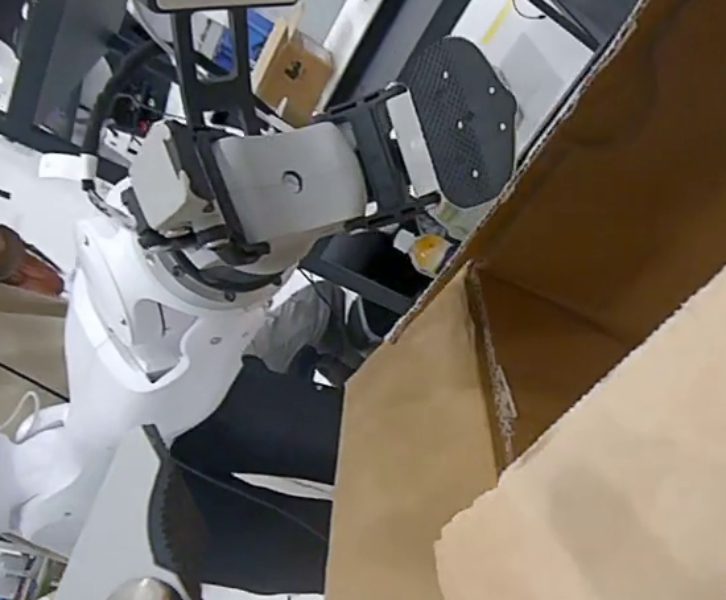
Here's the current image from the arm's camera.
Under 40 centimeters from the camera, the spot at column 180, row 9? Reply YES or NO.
YES
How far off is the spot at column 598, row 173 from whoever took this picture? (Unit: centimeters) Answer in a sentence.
The spot at column 598, row 173 lies at roughly 32.4 centimeters from the camera.
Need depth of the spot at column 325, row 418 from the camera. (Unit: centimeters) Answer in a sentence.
The spot at column 325, row 418 has a depth from the camera of 98.7 centimeters.
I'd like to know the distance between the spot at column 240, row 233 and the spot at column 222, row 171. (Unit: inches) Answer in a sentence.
A straight line from the spot at column 240, row 233 to the spot at column 222, row 171 would be 0.9 inches long.
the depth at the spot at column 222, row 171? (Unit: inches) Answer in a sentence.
The spot at column 222, row 171 lies at roughly 9.9 inches from the camera.
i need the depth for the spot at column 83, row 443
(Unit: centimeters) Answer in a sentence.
The estimated depth of the spot at column 83, row 443 from the camera is 52.3 centimeters.
